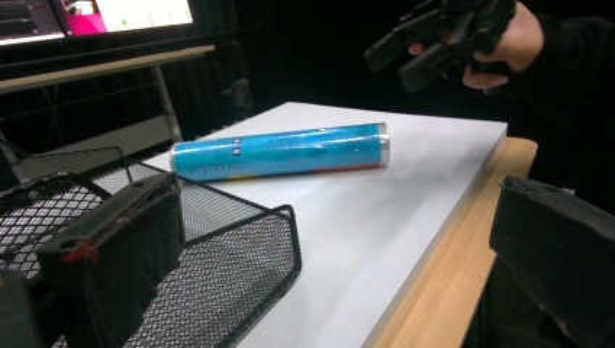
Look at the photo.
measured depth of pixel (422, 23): 31.6 cm
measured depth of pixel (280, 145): 42.1 cm
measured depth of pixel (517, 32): 30.9 cm
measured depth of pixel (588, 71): 33.2 cm
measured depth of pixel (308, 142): 41.8 cm
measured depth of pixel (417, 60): 26.2 cm
